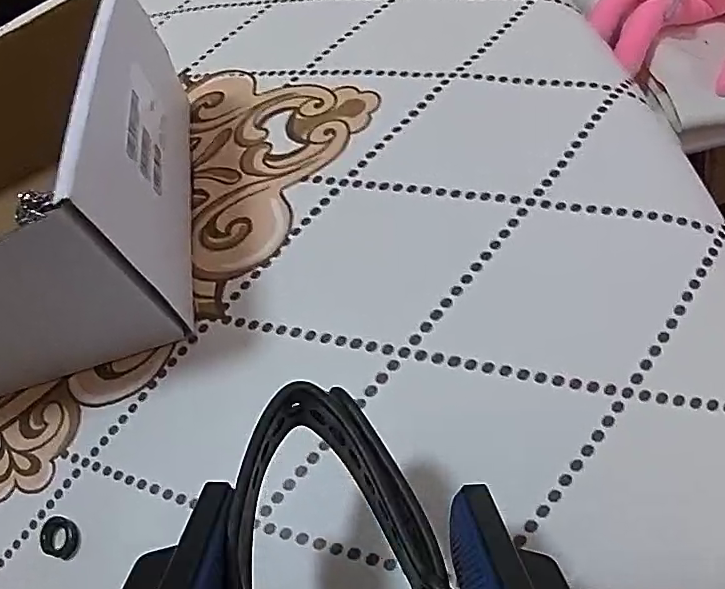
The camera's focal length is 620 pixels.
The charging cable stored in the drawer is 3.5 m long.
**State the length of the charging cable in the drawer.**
3.5 m

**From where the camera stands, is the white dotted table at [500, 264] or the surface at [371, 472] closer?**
the surface at [371, 472]

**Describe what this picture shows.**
A gripper with a black looped band between its jaws is over a white tablecloth with dotted lines and brown scroll patterns, with an open white box at the left and a small dark ring-shaped item nearby.

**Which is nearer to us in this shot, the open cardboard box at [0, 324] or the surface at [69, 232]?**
the surface at [69, 232]

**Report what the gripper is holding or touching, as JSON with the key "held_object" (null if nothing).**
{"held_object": "black looped band with small holes"}

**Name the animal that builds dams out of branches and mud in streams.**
The beaver

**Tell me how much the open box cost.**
Can't tell from the photo.

